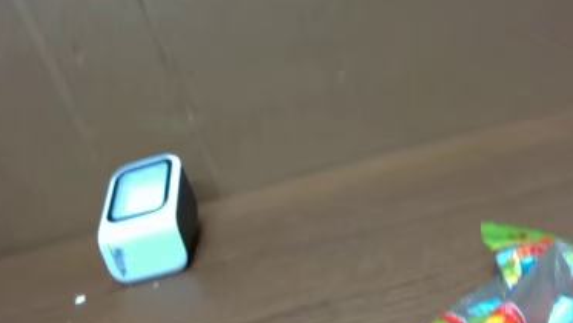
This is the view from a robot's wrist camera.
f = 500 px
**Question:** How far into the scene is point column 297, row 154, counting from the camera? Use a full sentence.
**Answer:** Point column 297, row 154 is at a depth of 64.0 cm.

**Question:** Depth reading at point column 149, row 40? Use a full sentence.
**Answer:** Point column 149, row 40 lies at roughly 59.1 cm from the camera.

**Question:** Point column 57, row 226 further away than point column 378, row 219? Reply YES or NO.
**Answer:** YES.

